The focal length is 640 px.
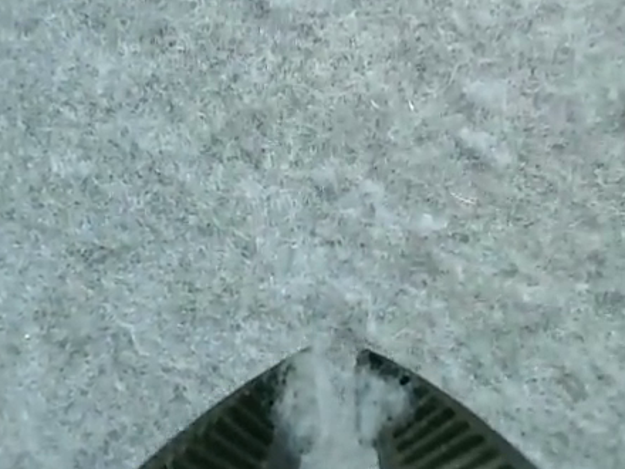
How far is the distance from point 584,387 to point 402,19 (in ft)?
0.329

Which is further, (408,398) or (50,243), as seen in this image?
(50,243)

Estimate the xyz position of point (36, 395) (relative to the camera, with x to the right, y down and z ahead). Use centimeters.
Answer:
(-7.1, 4.1, 16.7)

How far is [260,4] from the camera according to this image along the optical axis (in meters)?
0.176

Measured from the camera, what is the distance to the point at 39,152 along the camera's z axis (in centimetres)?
18.1

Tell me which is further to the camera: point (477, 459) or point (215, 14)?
point (215, 14)

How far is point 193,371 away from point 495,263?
78 millimetres

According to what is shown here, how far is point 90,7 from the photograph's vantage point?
7.38 inches

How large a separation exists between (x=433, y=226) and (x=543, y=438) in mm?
54

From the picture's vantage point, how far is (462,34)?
0.162 meters

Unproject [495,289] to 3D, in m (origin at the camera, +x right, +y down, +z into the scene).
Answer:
(0.043, 0.013, 0.147)

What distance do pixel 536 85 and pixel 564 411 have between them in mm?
77

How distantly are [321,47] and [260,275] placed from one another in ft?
0.201

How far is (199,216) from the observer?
0.549ft

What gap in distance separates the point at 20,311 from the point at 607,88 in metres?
0.158

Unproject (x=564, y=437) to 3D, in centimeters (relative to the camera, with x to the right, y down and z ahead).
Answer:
(5.6, 4.5, 13.8)

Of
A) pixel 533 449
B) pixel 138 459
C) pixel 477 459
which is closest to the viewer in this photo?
pixel 477 459

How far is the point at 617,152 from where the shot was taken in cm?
14.8

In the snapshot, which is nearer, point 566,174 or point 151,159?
point 566,174

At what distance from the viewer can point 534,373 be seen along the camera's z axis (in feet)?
0.465

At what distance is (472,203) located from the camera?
0.152 meters

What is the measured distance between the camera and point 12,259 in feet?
0.577

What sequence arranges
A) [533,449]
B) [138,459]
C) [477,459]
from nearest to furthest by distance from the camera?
[477,459]
[533,449]
[138,459]
